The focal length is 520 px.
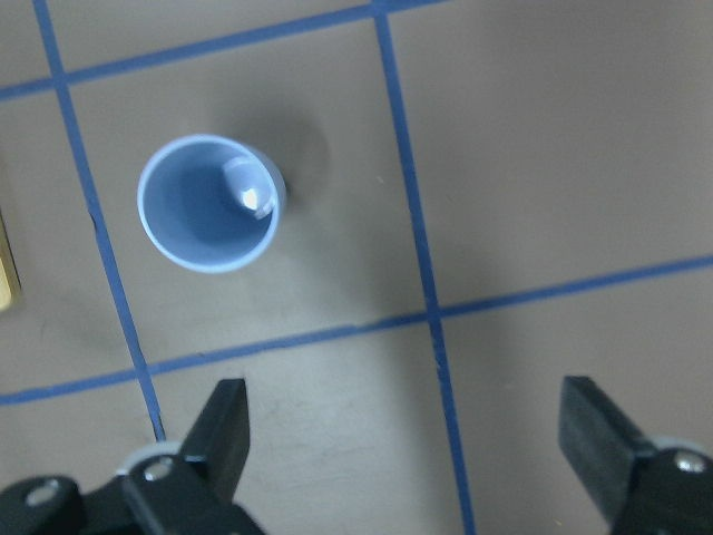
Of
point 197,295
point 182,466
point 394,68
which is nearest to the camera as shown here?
point 182,466

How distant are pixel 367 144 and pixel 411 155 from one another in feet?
0.113

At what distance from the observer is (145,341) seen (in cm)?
42.0

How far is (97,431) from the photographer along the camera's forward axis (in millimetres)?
435

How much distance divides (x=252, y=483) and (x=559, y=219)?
1.092 ft

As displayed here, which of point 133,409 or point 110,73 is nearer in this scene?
point 110,73

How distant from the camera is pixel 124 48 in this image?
377 millimetres

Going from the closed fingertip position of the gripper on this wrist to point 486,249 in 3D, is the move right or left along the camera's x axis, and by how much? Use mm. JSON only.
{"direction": "right", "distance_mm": 82}

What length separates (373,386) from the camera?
1.396ft

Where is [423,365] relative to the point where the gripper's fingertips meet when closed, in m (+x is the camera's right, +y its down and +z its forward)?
(0.036, 0.042, 0.263)

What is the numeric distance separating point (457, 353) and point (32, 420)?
0.357m

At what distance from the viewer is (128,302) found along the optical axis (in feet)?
1.358

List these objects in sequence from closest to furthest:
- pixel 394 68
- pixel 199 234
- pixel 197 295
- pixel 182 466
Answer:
pixel 182 466
pixel 199 234
pixel 394 68
pixel 197 295

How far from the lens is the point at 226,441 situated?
124 millimetres

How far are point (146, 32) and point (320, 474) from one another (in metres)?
0.371

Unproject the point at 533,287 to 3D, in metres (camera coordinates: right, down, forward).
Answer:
(0.131, 0.017, 0.409)

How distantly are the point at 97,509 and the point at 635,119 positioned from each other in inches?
16.11

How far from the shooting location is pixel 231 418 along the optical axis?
0.420ft

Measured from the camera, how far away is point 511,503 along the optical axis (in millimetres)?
445

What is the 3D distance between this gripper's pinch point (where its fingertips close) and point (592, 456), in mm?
56

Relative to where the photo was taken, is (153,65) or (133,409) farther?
(133,409)

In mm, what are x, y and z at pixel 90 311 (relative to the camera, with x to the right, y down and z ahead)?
(-219, 37, 415)

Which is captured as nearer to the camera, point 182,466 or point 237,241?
point 182,466

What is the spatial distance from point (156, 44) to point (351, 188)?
0.573 feet

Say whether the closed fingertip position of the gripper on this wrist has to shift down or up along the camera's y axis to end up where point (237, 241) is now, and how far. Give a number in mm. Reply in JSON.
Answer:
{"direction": "up", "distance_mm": 56}

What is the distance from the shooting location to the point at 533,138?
387 millimetres

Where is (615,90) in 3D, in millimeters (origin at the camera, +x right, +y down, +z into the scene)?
(182, -128, 379)
